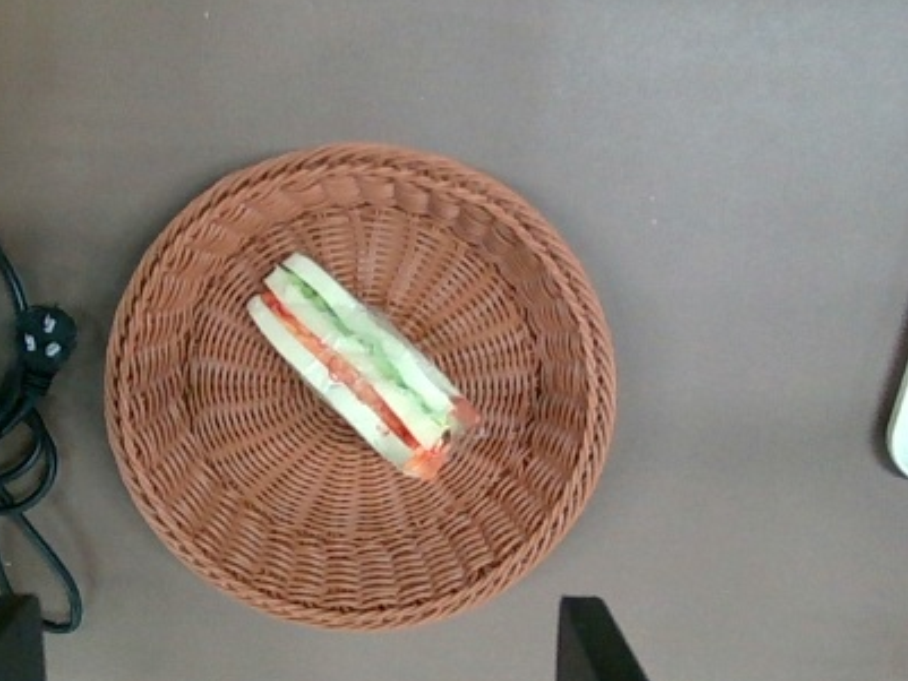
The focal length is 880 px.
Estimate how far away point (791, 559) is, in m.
0.594
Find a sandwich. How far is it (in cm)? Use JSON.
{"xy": [363, 369], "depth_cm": 45.5}
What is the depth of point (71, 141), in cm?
52.7
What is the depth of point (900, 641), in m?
0.609
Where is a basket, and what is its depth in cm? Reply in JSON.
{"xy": [186, 478], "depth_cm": 54.6}
